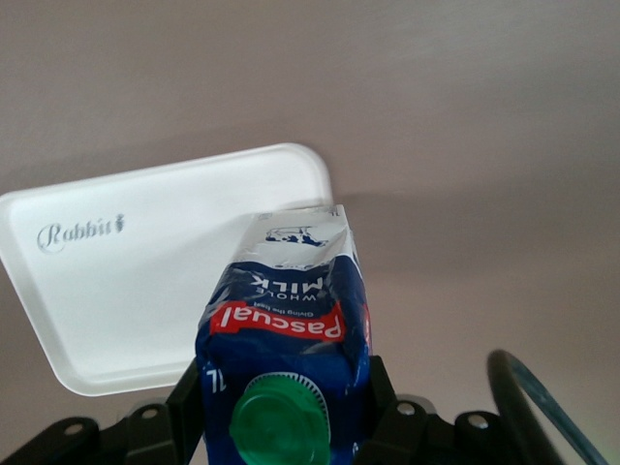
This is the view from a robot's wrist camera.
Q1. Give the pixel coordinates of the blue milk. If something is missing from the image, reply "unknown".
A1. [286, 310]

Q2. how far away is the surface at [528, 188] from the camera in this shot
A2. 33.6 cm.

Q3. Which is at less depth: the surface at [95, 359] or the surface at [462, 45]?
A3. The surface at [462, 45].

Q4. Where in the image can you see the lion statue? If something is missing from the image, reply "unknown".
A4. unknown

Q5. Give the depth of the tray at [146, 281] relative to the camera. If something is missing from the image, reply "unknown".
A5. 35.6 cm.

